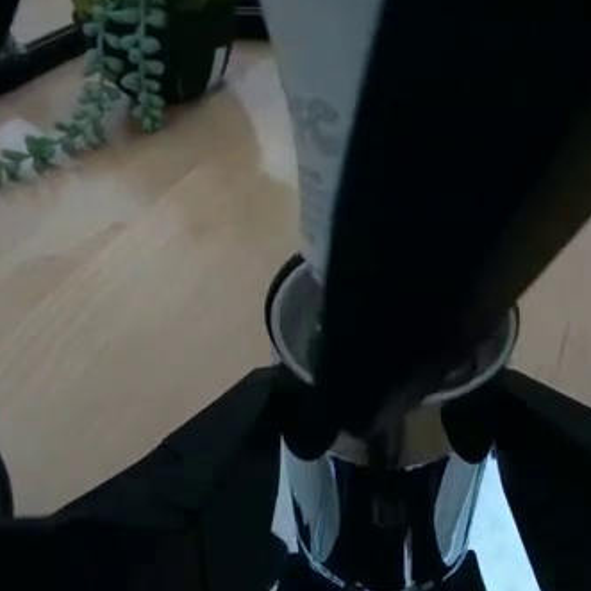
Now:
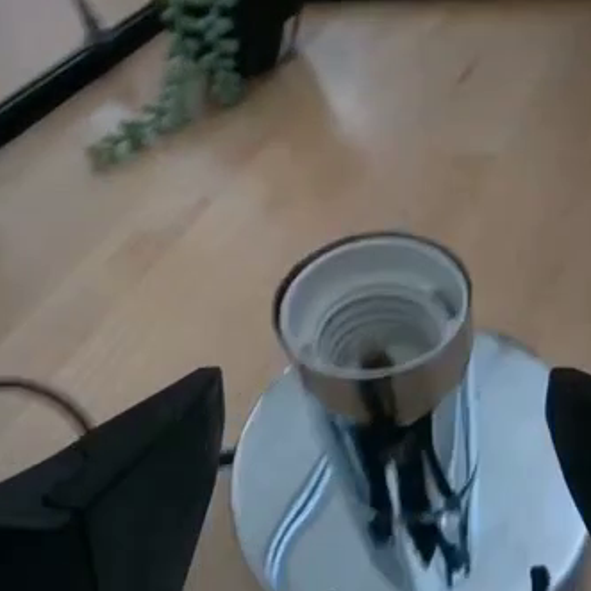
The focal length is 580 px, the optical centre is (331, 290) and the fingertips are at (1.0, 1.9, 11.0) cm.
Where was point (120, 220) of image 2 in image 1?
[19, 239]
